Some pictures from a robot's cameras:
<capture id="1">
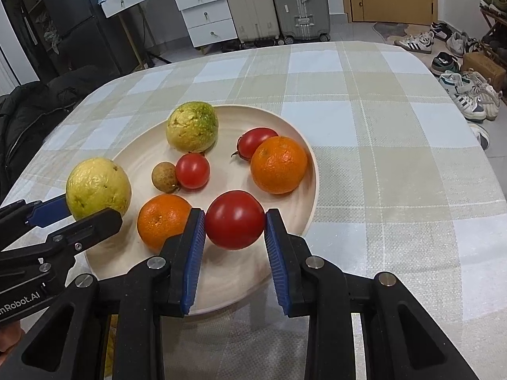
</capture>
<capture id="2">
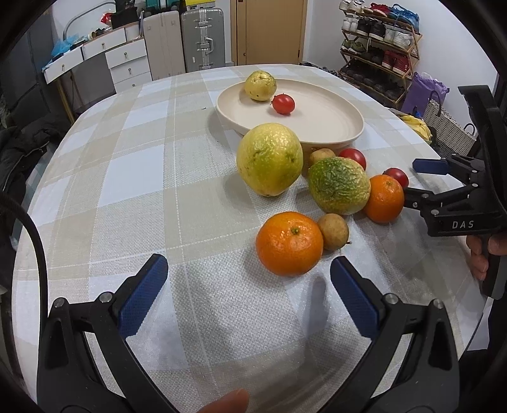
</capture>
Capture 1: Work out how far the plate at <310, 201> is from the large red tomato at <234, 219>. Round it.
Approximately 6 cm

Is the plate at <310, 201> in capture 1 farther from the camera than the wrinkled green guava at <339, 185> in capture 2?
Yes

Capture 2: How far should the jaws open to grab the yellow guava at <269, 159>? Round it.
Approximately 5 cm

